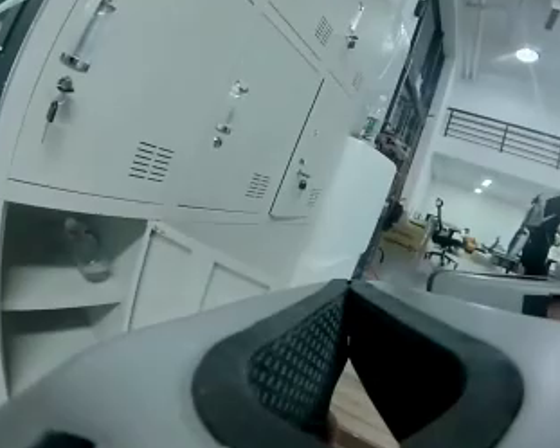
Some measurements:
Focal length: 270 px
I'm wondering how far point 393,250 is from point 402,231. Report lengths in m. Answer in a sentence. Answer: Point 393,250 lies at a distance from point 402,231 of about 0.439 metres.
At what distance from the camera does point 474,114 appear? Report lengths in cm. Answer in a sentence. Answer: Looking through the camera, point 474,114 is about 439.8 centimetres away.
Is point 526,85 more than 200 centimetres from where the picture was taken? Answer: Yes
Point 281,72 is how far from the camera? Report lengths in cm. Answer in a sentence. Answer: From the viewpoint of this photo, point 281,72 is 57.2 centimetres away.
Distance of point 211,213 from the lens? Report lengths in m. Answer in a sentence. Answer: Point 211,213 sits 0.622 metres from the camera.
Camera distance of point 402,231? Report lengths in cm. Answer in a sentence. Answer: The estimated depth of point 402,231 from the camera is 438.9 centimetres.
